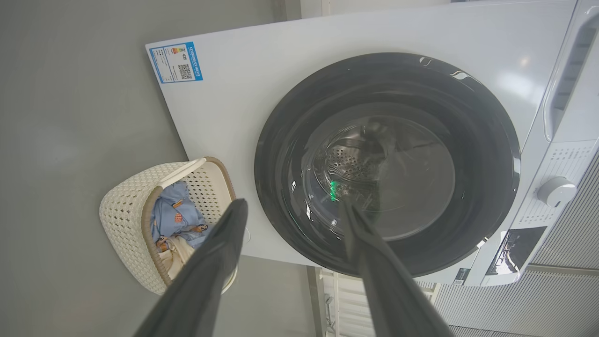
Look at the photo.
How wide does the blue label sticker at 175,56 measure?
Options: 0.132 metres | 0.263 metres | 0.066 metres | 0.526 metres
0.066 metres

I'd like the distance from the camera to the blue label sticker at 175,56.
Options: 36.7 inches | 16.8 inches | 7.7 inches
16.8 inches

